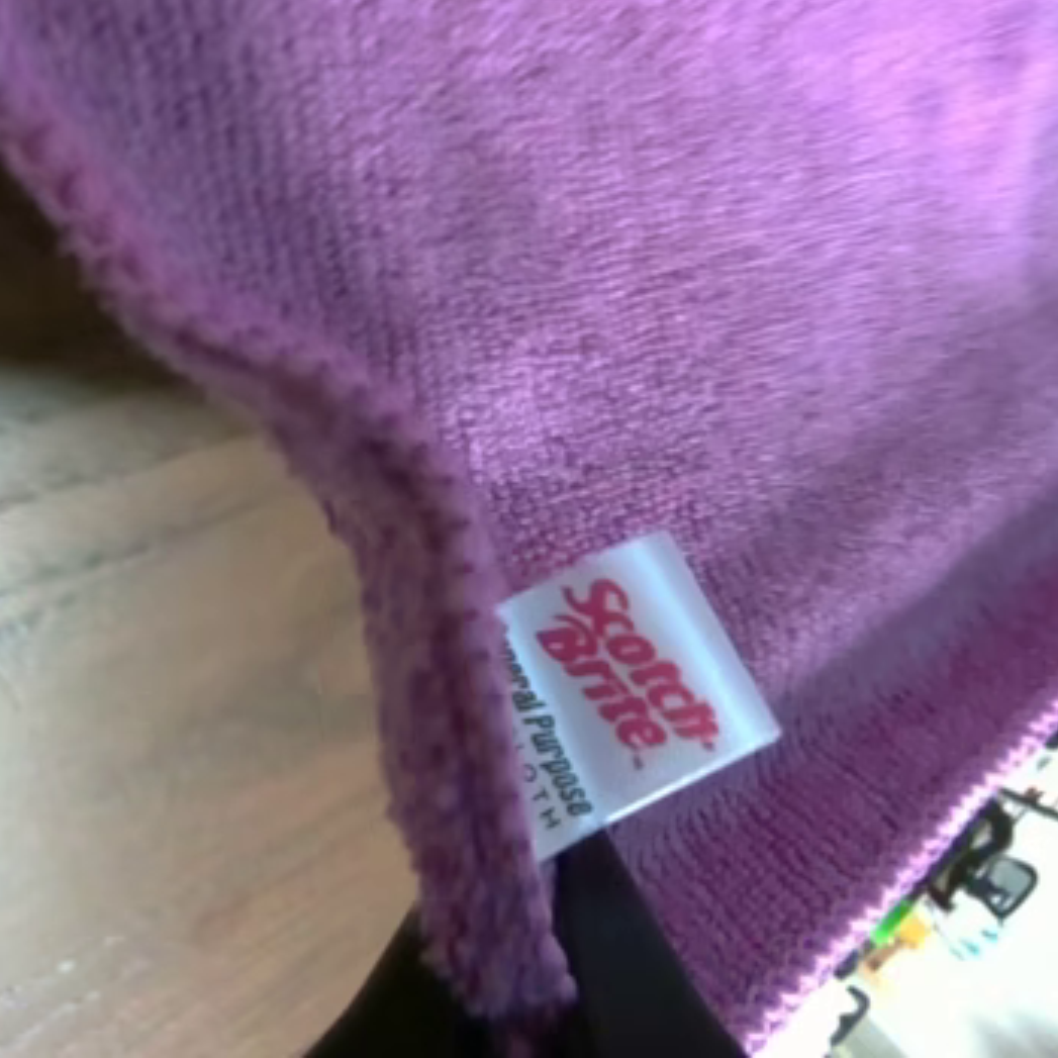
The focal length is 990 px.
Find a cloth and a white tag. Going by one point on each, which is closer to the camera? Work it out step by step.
Cloth: at (792, 265), depth ~ 13.0 cm
White tag: at (638, 698), depth ~ 10.7 cm
Compare the depths: 10.7 < 13.0
Closer to the camera: white tag
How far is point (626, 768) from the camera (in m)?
0.102
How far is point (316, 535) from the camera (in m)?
0.121
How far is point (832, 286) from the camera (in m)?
0.135
